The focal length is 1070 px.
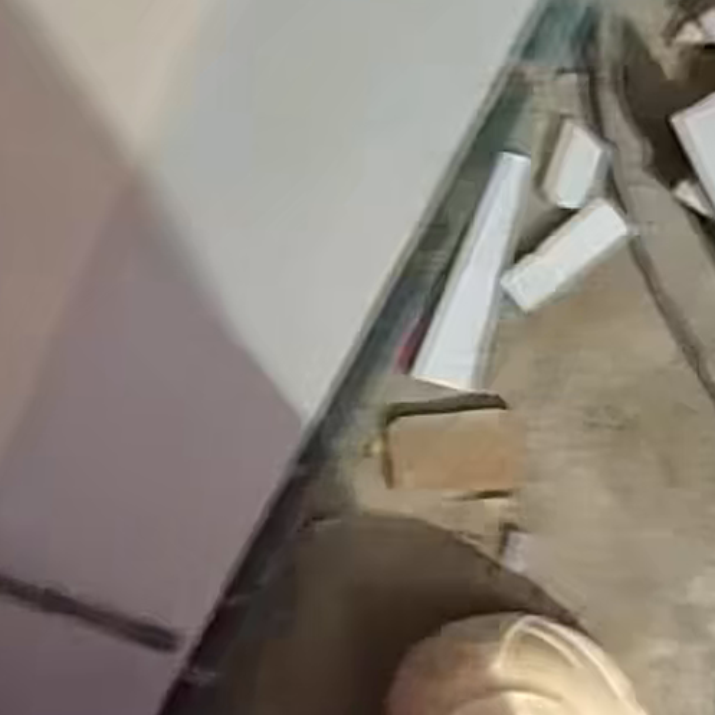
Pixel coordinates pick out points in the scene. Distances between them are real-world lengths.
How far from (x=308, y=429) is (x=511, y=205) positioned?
0.171m

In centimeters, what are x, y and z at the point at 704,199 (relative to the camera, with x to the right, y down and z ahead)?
(19.4, -8.8, 57.6)

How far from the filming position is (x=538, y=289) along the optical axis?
60.1 cm

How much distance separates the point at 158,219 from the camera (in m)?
0.587

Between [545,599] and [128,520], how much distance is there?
0.751 ft

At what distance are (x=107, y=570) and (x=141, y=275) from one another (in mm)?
158

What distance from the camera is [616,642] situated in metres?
0.584

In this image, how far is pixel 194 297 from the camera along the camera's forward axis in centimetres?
60.6

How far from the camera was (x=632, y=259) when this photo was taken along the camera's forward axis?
0.598 meters

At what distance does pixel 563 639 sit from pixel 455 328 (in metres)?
0.174

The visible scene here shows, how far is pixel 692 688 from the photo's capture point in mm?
577

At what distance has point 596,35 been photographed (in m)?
0.603

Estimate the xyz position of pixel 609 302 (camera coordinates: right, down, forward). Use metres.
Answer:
(0.144, -0.031, 0.600)

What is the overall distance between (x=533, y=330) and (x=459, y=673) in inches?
7.53

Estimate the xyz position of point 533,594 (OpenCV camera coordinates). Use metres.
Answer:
(0.096, 0.127, 0.579)

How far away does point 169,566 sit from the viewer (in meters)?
0.617

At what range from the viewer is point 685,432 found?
59.2cm

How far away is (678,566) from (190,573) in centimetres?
27.1
